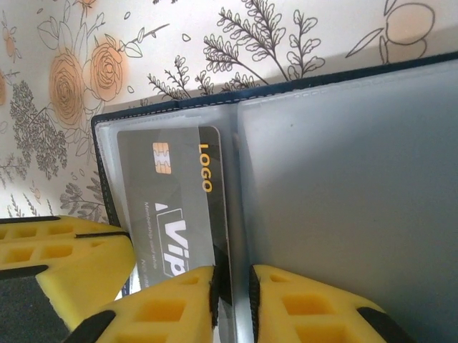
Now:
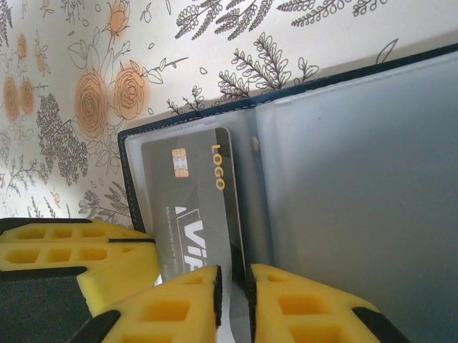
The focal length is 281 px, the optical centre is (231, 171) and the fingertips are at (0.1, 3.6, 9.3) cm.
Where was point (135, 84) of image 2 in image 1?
[112, 61]
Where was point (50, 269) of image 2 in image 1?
[8, 270]
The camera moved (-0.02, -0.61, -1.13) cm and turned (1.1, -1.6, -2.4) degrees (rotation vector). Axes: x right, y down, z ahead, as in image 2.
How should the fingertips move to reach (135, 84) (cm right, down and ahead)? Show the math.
Match in image 1: (112, 61)
Lens distortion: small
With the camera's turn undone = (112, 61) rotated by (-1.1, 1.6, 2.4) degrees = (126, 64)
Shift in y = 64 − 84 = -20 px
Pixels from centre = 64 − 171 = -107 px
Depth = (focal length × move down − pixels from centre × move ahead) ÷ shift = (281 × (-0.61) − (-107) × (-1.13)) ÷ (-20) = (-171.41 − 120.91) ÷ (-20) = -292.32 ÷ (-20) = 14.6 cm
Right of the camera = (x − centre x) × depth ÷ focal length = (135 − 231) × 14.6 ÷ 281 = -5.0 cm
Down from the camera = (y − centre y) × depth ÷ focal length = (84 − 171) × 14.6 ÷ 281 = -4.5 cm
From the fingertips = (right, down, depth) − fingertips = (-5.0, -4.5, 14.6) − (0.1, 3.6, 9.3) = (-5.1, -8.1, 5.3) cm
Between the fingers? no
